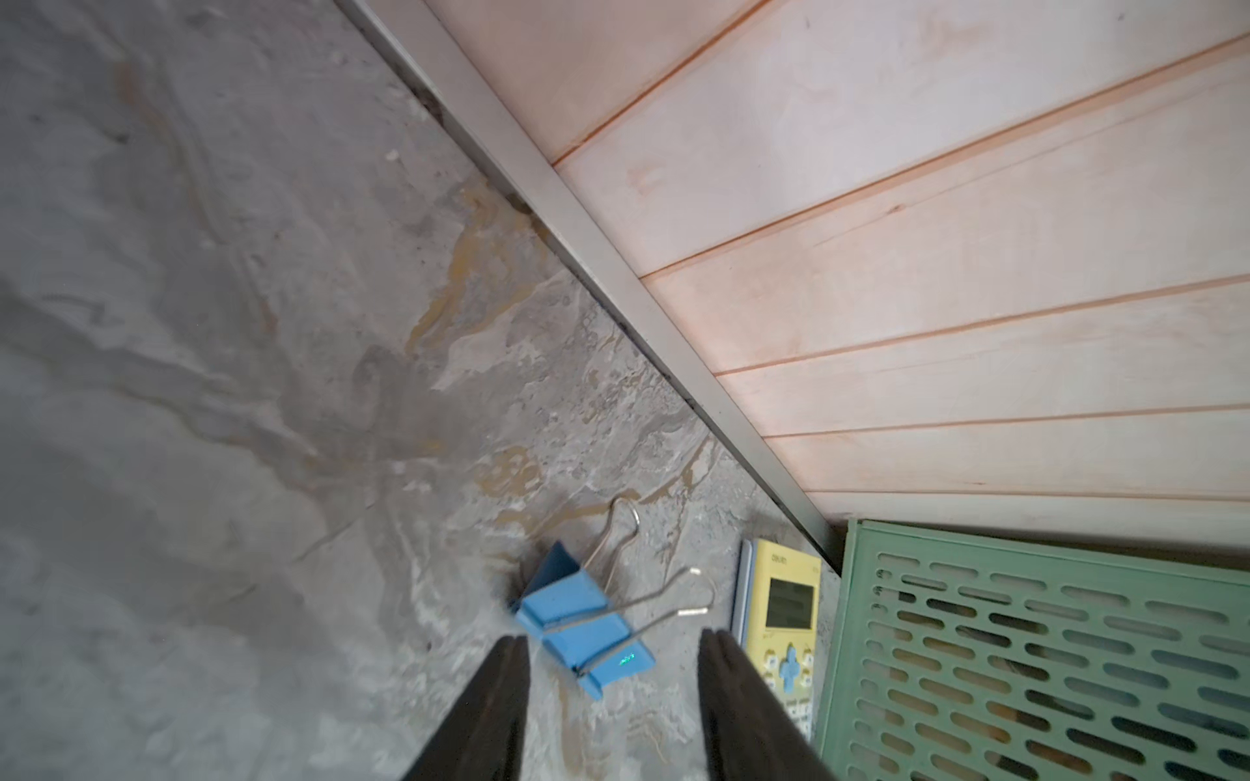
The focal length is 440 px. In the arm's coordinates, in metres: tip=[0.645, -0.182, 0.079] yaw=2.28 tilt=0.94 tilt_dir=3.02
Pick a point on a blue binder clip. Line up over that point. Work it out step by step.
Blue binder clip: pixel (566, 614)
Where the gripper would land: (487, 591)
Offset right in the image: about 0.022 m
Offset up in the image: about -0.008 m
Image right, in the arm's axes = (cos(yaw), sin(yaw)) = (cos(2.28), sin(2.28)) = (-0.651, 0.759)
Image up, in the arm's axes = (-sin(yaw), cos(yaw)) = (-0.759, -0.651)
Move = offset right * image right + offset up * image up = 0.022 * (-0.651, 0.759) + (-0.008) * (-0.759, -0.651) = (-0.008, 0.022) m
New position = tip + move = (0.645, -0.182) + (-0.008, 0.022) = (0.637, -0.160) m
Distance to move = sqrt((-0.008)^2 + 0.022^2) = 0.023 m
Lined up before the move (within 0.02 m)? 0.023 >= 0.02, so no
